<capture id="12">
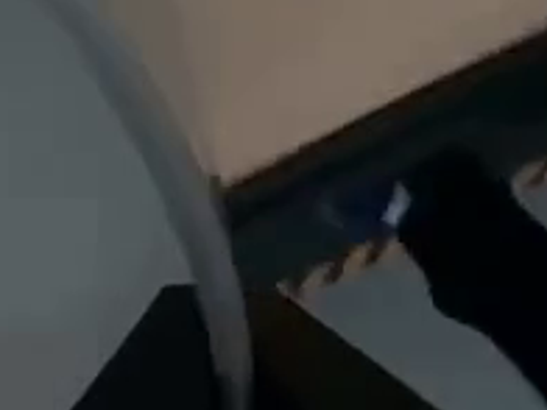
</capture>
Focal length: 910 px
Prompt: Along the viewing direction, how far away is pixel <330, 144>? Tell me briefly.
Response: That's 0.266 metres.

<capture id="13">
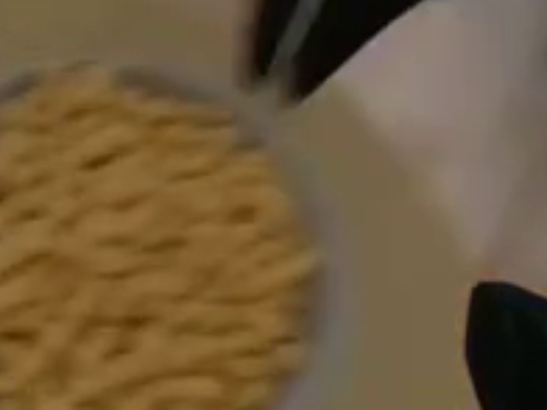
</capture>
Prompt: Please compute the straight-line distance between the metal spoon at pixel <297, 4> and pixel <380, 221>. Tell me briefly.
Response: Approximately 0.200 metres.

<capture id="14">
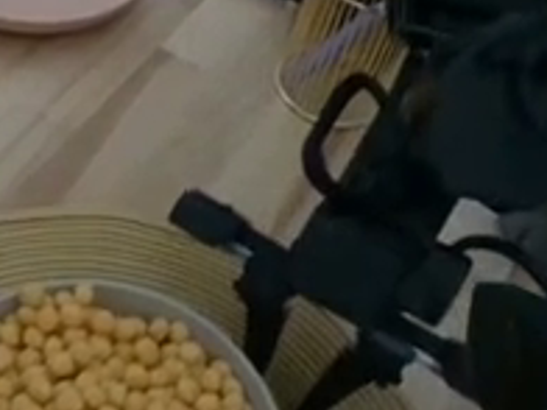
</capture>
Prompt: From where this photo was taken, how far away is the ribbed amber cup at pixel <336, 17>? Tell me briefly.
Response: 0.611 metres from the camera.

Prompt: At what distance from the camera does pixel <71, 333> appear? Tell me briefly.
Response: That's 0.400 metres.

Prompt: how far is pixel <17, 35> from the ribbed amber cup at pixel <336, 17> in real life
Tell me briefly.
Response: Just about 0.218 metres.

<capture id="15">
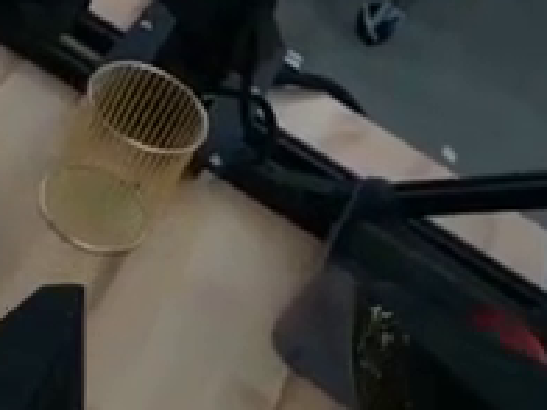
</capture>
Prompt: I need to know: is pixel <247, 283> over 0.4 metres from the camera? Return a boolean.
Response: True

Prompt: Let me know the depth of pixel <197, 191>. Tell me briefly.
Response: Its depth is about 0.687 metres.

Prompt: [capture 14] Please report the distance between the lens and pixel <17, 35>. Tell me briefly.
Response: Looks like 0.610 metres.

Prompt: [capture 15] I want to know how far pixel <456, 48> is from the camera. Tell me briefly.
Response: Pixel <456, 48> sits about 2.908 metres away.

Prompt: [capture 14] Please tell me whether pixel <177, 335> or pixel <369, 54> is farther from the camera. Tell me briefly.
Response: Pixel <369, 54> is further.

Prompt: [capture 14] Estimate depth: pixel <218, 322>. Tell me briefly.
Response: About 0.509 metres.

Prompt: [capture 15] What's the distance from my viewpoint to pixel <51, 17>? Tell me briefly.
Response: Around 0.463 metres.

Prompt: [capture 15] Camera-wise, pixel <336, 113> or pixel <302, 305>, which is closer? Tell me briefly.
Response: Pixel <302, 305> sits closer.

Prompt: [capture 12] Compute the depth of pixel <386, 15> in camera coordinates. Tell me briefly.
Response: Roughly 0.250 metres.

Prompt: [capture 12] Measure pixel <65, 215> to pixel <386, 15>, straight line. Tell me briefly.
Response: Close to 0.134 metres.

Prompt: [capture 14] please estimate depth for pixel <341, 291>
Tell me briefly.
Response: It's roughly 0.404 metres from the lens.

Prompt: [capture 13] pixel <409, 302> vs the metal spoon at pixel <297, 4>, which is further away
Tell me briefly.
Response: Pixel <409, 302> lies farther out.

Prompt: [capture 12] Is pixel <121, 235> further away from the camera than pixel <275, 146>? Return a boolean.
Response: False

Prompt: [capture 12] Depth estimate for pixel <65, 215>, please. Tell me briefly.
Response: Looks like 0.146 metres.

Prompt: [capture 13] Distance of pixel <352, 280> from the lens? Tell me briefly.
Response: The camera is 0.440 metres from pixel <352, 280>.

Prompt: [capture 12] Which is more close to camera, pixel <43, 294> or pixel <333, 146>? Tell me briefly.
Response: Pixel <43, 294>, by the look of it.

